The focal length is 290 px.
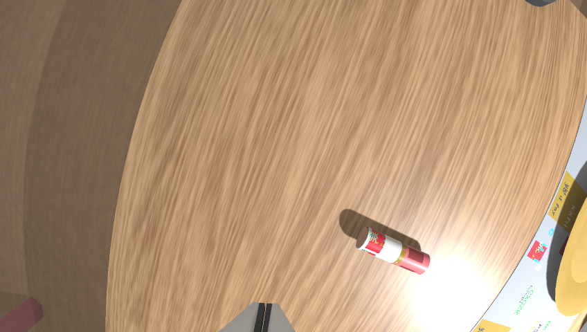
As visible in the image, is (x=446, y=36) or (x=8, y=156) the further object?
(x=8, y=156)

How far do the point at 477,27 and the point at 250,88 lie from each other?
0.738 ft

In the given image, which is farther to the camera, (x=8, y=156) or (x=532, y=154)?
(x=8, y=156)

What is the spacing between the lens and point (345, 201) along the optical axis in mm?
242

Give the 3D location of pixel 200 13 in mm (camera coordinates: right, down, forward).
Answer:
(-83, -136, 220)

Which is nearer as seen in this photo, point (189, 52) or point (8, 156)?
point (189, 52)

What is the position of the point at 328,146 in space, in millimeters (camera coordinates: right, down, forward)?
(29, -16, 235)

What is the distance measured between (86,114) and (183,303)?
1.282 m

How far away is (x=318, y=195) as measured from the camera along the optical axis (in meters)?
0.242

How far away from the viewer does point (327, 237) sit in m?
0.247

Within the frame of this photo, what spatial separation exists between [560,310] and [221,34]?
0.540m

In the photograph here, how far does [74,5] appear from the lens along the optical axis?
102.3cm

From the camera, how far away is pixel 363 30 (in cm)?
22.0

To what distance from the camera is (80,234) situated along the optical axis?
1207mm

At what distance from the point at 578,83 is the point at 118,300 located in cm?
61.5

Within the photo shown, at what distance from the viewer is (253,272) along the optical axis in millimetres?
255

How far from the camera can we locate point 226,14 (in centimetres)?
22.0
